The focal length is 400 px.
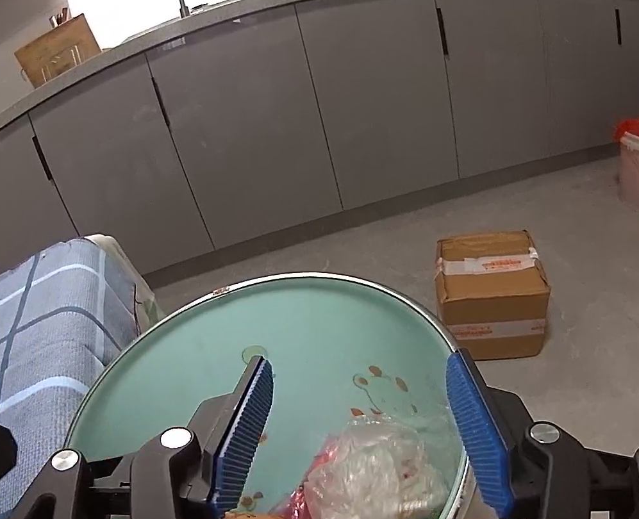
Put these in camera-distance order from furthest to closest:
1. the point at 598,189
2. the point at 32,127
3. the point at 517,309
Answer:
the point at 598,189 → the point at 32,127 → the point at 517,309

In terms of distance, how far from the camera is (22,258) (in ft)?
3.64

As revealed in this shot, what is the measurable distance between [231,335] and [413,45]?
104.7 cm

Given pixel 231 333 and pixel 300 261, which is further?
pixel 300 261

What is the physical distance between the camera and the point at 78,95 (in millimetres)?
913

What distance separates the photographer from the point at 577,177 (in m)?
1.24

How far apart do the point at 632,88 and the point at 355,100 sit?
1.19 m

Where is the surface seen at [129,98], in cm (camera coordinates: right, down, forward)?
(-53.9, -44.6, 95.3)

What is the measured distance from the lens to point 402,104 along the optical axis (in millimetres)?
1089

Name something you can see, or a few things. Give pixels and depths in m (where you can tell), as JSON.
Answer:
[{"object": "crumpled clear plastic bag", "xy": [373, 502]}, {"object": "cardboard box", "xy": [492, 293], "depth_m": 0.651}, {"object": "mint-green basin", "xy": [335, 329], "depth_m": 0.255}]

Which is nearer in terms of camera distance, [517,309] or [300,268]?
[517,309]

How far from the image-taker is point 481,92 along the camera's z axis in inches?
43.19

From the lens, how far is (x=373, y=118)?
1.10 m

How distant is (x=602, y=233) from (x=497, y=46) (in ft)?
2.18

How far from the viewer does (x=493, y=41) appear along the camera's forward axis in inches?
39.86

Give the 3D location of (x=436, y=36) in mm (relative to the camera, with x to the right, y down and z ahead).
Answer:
(330, -658, 992)

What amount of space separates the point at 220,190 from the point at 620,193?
132.5 cm

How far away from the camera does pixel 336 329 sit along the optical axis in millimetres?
255
